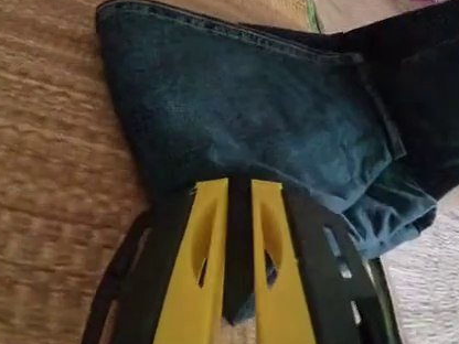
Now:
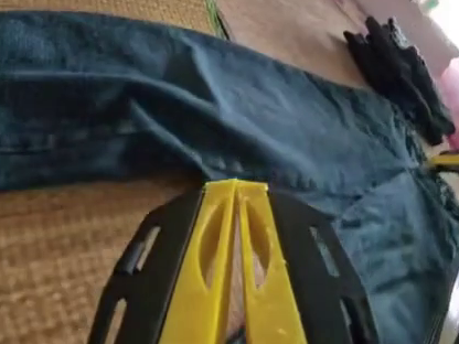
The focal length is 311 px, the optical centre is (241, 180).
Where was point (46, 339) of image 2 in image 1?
[59, 131]
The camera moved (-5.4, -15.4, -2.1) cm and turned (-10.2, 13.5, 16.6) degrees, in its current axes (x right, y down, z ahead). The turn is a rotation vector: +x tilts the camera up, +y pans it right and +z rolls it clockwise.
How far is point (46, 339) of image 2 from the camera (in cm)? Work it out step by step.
In image 1: (59, 131)
Lens distortion: too large to triangulate
Depth by eye ≈ 20.4 cm
